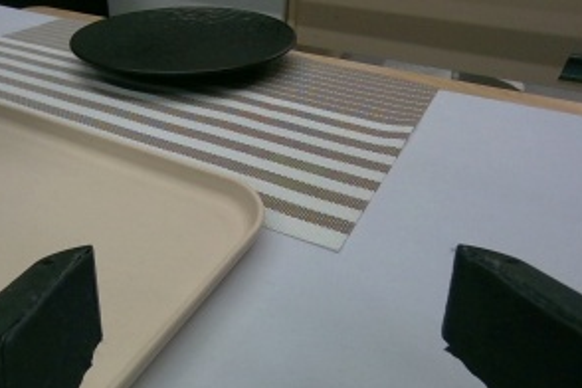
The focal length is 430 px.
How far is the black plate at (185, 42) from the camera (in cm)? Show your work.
Physical span ≈ 19.9 cm
Opposite edges: (70, 43), (293, 43)
Span in the image = 293 - 70 = 223 px
Depth = focal length · physical span / span in the image = 430 · 19.9 / 223 = 38.4 cm
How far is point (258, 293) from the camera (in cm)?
18.6
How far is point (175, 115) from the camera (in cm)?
31.9
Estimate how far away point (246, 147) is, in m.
0.283
